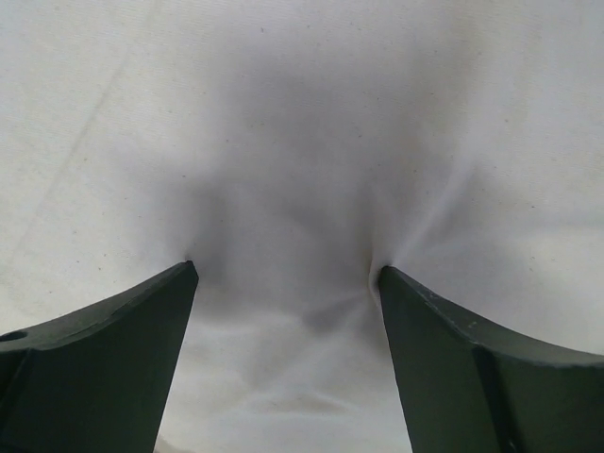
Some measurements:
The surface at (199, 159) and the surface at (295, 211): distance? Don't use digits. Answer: four centimetres
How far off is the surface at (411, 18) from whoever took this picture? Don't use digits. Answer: eleven centimetres
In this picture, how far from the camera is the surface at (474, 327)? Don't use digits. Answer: eight centimetres
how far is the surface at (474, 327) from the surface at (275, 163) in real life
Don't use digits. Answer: eight centimetres
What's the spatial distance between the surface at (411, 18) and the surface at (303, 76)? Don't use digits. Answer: four centimetres
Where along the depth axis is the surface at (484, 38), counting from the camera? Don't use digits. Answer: twelve centimetres
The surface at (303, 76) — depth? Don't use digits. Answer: twelve centimetres
